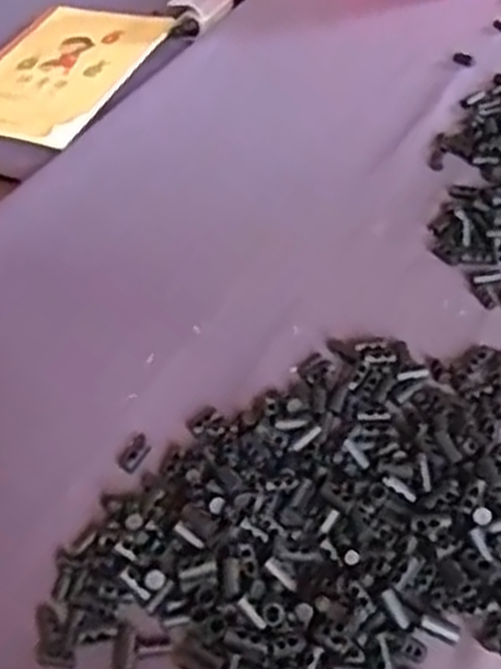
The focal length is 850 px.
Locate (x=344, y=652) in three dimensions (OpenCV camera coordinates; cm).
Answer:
(4.2, 14.0, 38.3)

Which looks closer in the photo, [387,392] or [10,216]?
[387,392]

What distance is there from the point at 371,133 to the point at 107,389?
0.301 m

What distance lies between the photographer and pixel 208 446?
0.463 meters

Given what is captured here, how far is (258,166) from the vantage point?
25.10 inches

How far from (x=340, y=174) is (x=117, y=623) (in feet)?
1.178

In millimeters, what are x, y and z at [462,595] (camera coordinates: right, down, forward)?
(98, 120, 398)

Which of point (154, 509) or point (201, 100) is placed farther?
point (201, 100)

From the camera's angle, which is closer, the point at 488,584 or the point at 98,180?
the point at 488,584

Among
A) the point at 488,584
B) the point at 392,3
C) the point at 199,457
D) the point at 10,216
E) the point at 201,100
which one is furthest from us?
the point at 392,3

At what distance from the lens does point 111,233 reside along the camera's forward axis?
0.586 meters

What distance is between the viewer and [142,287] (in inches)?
21.92

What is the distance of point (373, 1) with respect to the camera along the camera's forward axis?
0.818m

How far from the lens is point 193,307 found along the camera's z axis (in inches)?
21.49

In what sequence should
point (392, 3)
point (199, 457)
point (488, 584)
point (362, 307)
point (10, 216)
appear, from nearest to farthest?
point (488, 584) → point (199, 457) → point (362, 307) → point (10, 216) → point (392, 3)

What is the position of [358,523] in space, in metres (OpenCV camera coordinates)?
(0.053, 0.093, 0.424)

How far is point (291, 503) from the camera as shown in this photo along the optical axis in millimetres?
435

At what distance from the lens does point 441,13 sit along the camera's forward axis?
2.570ft

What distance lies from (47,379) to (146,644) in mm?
176

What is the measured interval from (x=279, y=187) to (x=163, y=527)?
28.8cm

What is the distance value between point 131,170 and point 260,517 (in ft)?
1.034

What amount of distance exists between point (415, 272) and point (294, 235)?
8.9 centimetres

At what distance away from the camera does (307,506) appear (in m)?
0.434
